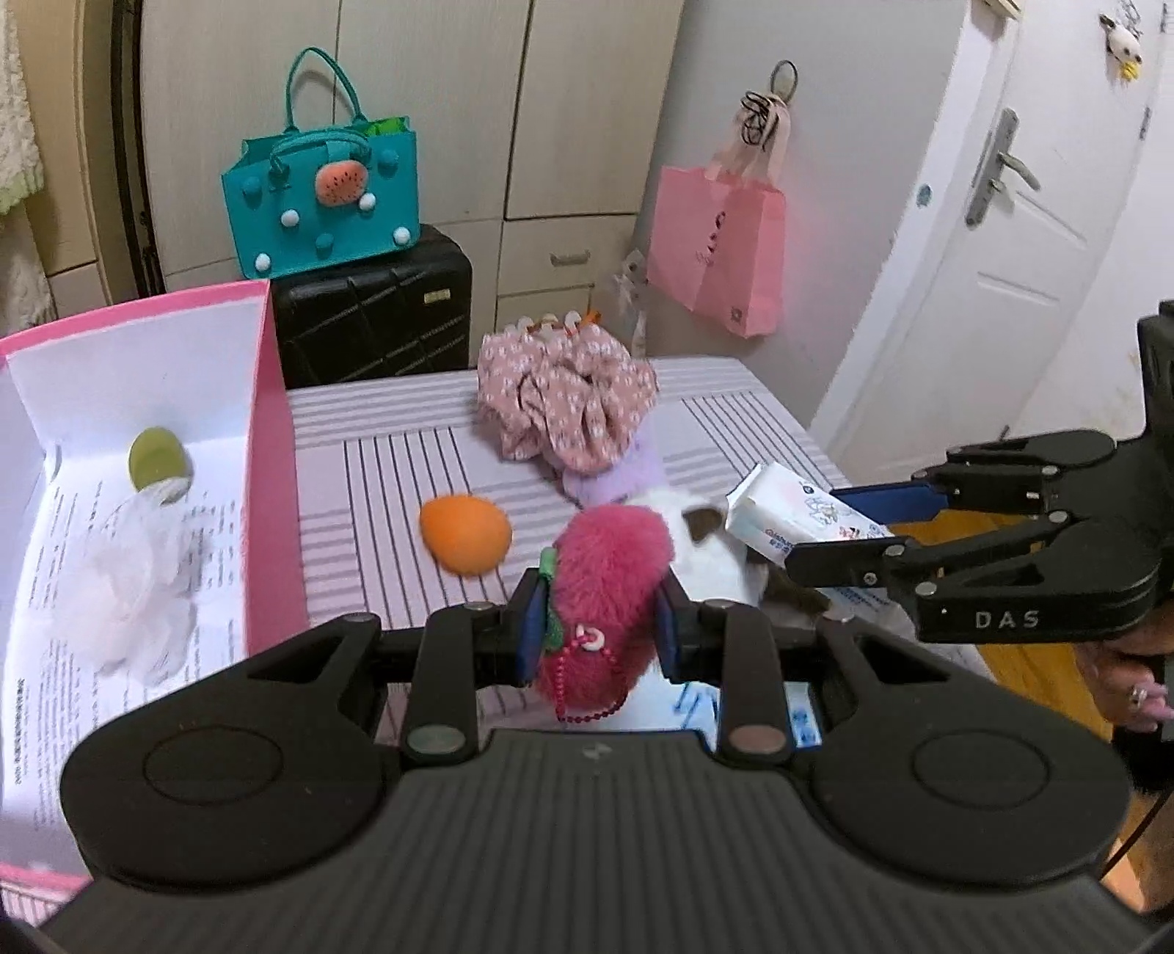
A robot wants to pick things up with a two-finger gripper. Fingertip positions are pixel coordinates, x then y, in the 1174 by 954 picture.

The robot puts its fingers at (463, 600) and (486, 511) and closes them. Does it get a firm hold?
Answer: Yes

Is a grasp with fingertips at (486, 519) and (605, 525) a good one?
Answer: No

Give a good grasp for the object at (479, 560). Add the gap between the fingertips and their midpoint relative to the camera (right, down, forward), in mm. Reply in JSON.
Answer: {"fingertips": [[400, 549], [528, 549]], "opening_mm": 68, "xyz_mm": [-66, 50, 276]}

